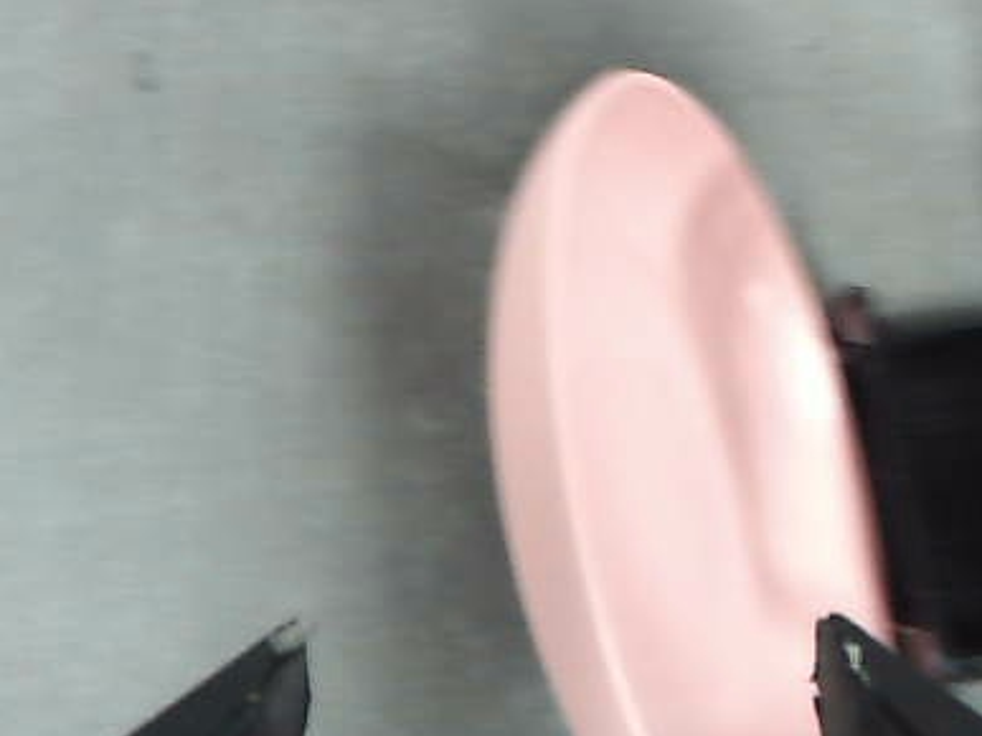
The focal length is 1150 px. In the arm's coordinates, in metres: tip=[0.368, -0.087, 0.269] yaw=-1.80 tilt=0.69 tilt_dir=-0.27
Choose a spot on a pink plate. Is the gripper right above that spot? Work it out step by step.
Pink plate: pixel (658, 508)
Going straight down, the gripper lands at: (556, 709)
Gap right in the image ≈ 0.029 m
Gap up in the image ≈ 0.055 m
Image right, in the arm's axes = (cos(yaw), sin(yaw)) = (cos(-1.80), sin(-1.80)) = (-0.227, -0.974)
Image up, in the arm's axes = (-sin(yaw), cos(yaw)) = (0.974, -0.227)
Move = gap right · image right + gap up · image up = 0.029 · (-0.227, -0.974) + 0.055 · (0.974, -0.227) = (0.047, -0.041) m
Goal = tip + move = (0.368, -0.087) + (0.047, -0.041) = (0.415, -0.128) m
Distance to move = √(0.047² + (-0.041)²) = 0.062 m
Lined up (within 0.02 m)? 0.062 ≥ 0.02, so no
